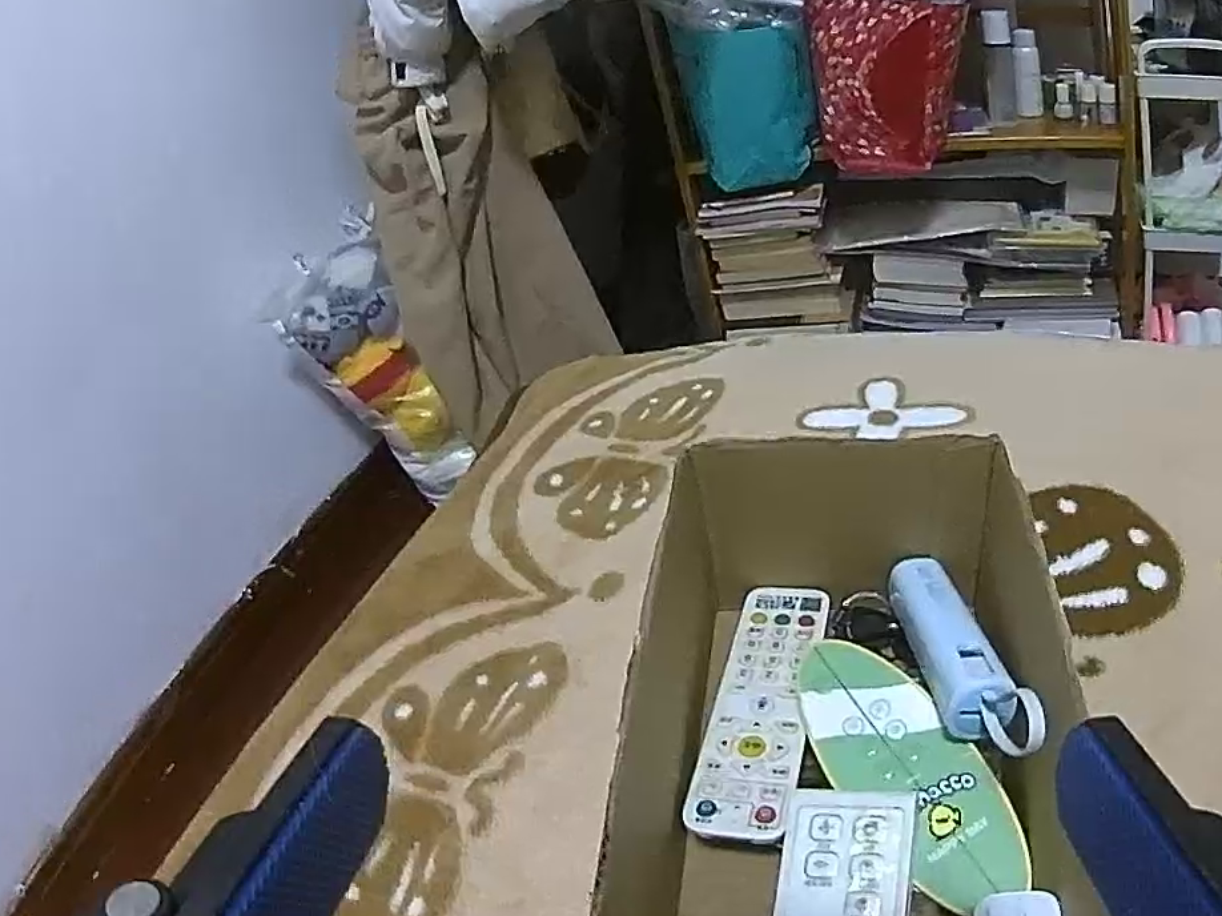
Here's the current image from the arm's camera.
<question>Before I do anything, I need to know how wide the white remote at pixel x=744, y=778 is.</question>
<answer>39 mm.</answer>
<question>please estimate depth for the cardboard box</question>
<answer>380 mm.</answer>
